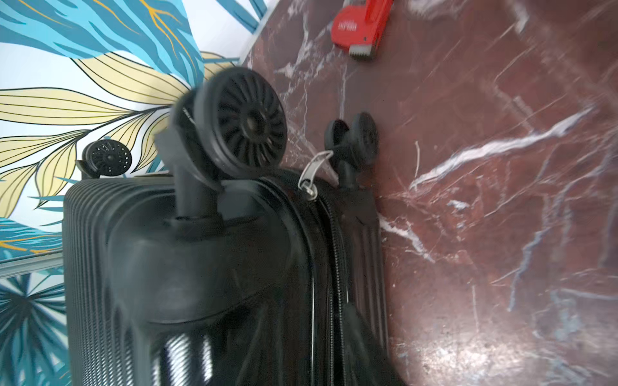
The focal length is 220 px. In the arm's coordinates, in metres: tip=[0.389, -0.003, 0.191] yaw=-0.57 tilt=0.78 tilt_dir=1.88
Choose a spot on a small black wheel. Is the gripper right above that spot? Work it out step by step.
Small black wheel: pixel (241, 125)
Going straight down, the gripper lands at: (305, 314)
Offset right in the image ~ -0.032 m
Offset up in the image ~ 0.081 m
Image right, in the arm's axes = (cos(yaw), sin(yaw)) = (cos(-0.57), sin(-0.57)) = (0.842, -0.540)
Image up, in the arm's axes = (-sin(yaw), cos(yaw)) = (0.540, 0.842)
Move = offset right * image right + offset up * image up = -0.032 * (0.842, -0.540) + 0.081 * (0.540, 0.842) = (0.017, 0.085) m
Target = tip + move = (0.389, -0.003) + (0.017, 0.085) = (0.406, 0.082) m
Length of the move = sqrt(0.017**2 + 0.085**2) = 0.087 m
Lined up (within 0.02 m)? 0.087 >= 0.02, so no
